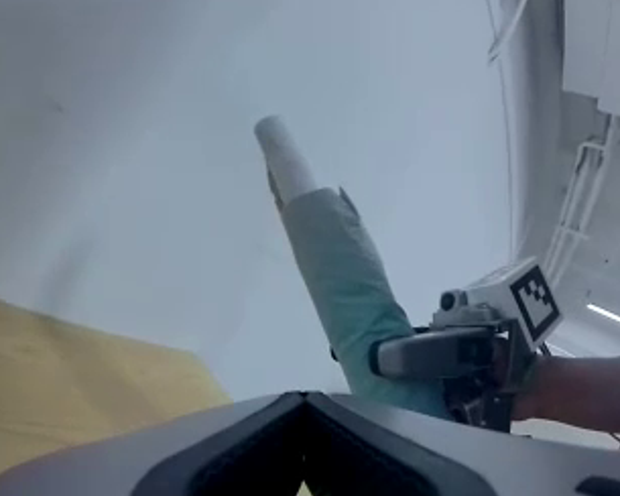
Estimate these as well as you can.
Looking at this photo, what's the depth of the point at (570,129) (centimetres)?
Close to 213.1 centimetres.
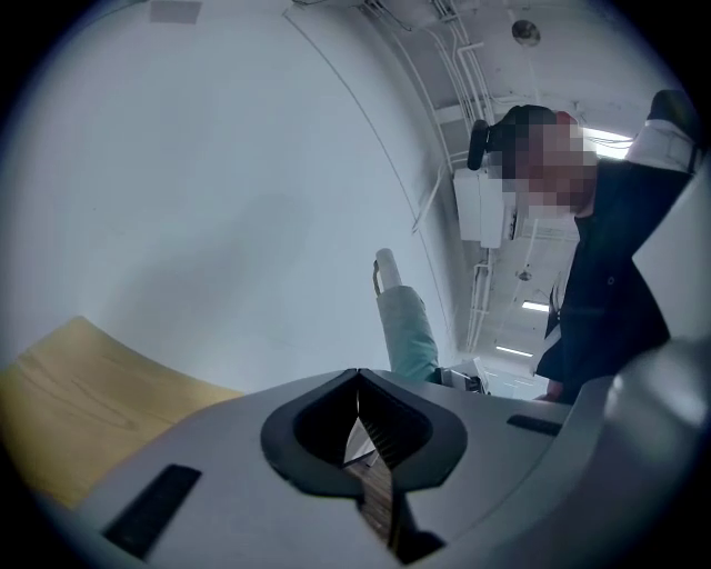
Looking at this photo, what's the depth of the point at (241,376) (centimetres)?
Close to 46.4 centimetres.
